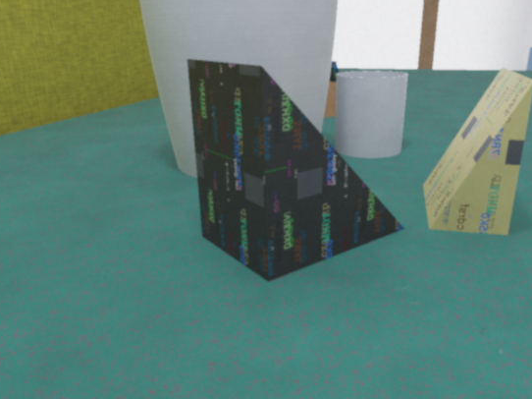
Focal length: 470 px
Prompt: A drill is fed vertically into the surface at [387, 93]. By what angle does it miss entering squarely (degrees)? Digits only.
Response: 90

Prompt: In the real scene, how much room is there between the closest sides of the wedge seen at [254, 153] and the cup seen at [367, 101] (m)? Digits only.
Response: 0.133

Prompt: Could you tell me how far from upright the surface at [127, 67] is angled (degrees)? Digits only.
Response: 0

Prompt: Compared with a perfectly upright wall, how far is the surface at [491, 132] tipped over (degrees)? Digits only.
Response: 26

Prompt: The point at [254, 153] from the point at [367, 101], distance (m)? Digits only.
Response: 0.266

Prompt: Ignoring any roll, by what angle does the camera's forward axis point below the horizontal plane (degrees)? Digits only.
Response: 20

